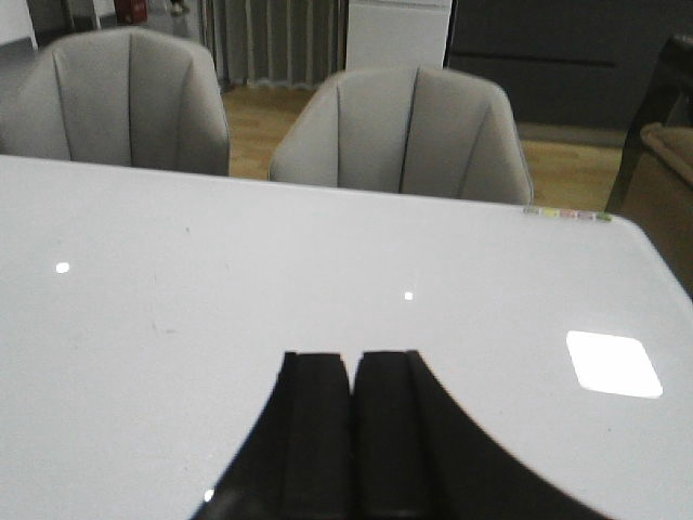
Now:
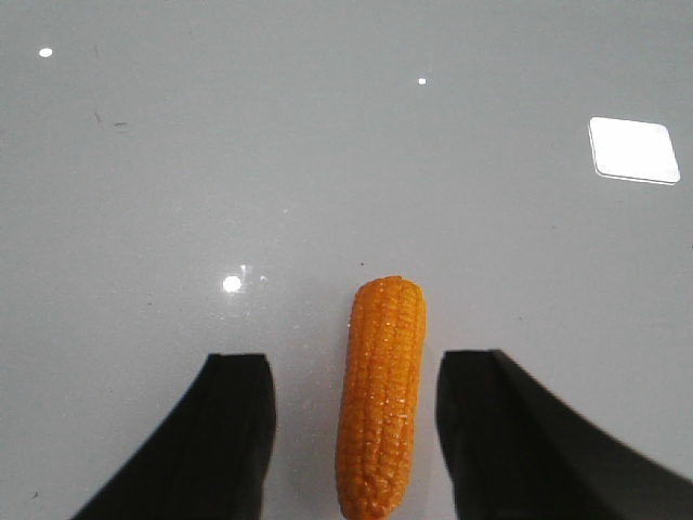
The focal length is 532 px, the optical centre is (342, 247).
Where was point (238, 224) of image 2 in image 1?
[258, 408]
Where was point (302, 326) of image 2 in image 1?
hidden
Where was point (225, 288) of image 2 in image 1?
hidden
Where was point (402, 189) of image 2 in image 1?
hidden
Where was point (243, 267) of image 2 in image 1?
hidden
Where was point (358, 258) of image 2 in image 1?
hidden
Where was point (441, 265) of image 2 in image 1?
hidden
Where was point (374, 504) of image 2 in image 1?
out of view
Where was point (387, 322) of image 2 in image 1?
hidden
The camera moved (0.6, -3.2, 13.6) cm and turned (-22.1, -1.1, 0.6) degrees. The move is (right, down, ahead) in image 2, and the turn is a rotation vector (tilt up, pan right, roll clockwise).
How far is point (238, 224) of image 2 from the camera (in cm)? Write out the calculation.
Same point in image 1: (258, 408)
Lens distortion: small
With the camera's turn undone = (258, 408) rotated by (22.1, 1.1, -0.6) degrees = (272, 199)
Disparity in x = 272 - 238 = 34 px
Pixels from centre = 272 - 342 = -70 px
Depth = (focal length * move right - pixels from centre * move ahead) / disparity = (532 * 0.6 - (-70) * 13.6) / 34 = (319.2 - (-952)) / 34 = 1271.2 / 34 = 37.4 cm
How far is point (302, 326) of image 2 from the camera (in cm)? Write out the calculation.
Same point in image 1: hidden, so can't triangulate
Depth ≈ 33.8 cm
